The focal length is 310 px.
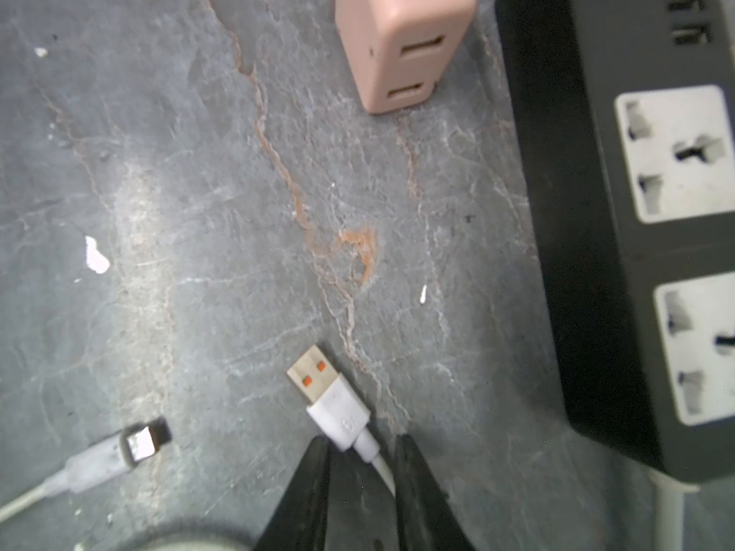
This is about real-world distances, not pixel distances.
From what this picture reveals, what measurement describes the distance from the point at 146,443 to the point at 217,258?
0.055 metres

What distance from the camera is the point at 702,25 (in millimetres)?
91

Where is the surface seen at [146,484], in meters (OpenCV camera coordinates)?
(-0.066, 0.058, 0.091)

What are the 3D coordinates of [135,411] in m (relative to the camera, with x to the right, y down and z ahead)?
(-0.070, 0.038, 0.092)

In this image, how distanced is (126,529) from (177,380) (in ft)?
0.136

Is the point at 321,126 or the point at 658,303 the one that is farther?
the point at 321,126

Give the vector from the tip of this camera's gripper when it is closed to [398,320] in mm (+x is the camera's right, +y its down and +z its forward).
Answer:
(12, -36, 9)

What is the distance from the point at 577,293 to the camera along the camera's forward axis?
9.7 centimetres

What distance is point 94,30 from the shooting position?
99 mm

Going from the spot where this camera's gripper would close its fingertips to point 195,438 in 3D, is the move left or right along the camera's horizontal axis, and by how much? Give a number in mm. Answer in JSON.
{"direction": "left", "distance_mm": 52}

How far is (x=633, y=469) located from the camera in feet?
0.361

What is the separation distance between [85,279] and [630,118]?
0.165m

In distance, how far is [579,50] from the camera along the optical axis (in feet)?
0.283

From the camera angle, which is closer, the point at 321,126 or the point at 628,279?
the point at 628,279

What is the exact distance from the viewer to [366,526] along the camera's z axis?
0.321 ft

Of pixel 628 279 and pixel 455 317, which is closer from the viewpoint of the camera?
pixel 628 279

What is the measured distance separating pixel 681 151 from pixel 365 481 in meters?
0.130

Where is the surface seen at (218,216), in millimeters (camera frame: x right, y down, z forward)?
(-49, -18, 100)

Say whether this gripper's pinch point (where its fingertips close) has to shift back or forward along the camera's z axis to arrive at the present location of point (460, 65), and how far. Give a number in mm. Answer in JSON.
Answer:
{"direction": "forward", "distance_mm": 19}

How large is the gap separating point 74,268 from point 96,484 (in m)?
0.060

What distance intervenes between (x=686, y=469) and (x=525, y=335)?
0.047 m

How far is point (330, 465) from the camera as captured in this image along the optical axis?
0.098m

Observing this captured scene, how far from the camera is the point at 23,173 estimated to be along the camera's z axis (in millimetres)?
94

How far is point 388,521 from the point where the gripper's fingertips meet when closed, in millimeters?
25

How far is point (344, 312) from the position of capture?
0.335 feet
